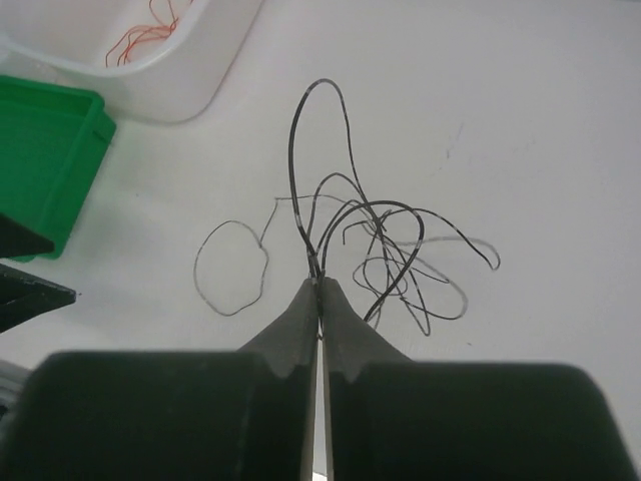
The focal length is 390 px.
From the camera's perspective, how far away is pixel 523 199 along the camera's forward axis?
1.723ft

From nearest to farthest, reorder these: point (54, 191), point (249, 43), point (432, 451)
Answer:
point (432, 451) → point (54, 191) → point (249, 43)

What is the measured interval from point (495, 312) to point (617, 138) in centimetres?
30.5

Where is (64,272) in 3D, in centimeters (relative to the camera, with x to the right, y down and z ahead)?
(-36.3, 4.3, 53.3)

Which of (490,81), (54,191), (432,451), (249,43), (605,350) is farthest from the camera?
(249,43)

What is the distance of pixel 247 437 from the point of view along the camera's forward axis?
3.6 cm

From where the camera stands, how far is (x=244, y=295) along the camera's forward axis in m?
0.508

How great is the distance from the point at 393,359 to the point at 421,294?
1.419 feet

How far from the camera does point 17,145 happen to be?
0.603m

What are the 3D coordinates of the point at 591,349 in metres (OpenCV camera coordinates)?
(0.312, 0.128, 0.464)

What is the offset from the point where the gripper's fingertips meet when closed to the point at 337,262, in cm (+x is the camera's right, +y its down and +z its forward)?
(1.4, 0.9, 36.5)

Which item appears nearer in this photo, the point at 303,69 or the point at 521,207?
the point at 521,207

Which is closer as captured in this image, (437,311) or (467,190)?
(437,311)

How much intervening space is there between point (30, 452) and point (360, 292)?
478mm

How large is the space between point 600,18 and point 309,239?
557mm

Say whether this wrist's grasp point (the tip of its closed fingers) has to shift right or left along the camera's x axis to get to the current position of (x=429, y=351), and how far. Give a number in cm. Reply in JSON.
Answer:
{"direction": "right", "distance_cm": 12.4}

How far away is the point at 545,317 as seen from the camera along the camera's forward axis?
0.479 metres

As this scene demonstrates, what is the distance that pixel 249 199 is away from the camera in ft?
1.799

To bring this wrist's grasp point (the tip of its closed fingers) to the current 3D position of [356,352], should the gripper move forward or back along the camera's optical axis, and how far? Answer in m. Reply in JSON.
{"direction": "back", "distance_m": 0.069}

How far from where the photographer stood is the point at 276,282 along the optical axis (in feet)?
1.676

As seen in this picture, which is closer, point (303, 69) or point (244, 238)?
point (244, 238)

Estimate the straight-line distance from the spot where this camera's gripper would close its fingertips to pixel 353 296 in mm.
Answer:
356

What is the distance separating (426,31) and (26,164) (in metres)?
0.651

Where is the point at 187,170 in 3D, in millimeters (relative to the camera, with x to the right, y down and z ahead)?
(-203, -102, 569)

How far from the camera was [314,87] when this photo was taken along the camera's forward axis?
1.957ft

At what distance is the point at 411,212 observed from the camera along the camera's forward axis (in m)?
0.529

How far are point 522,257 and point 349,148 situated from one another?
273mm
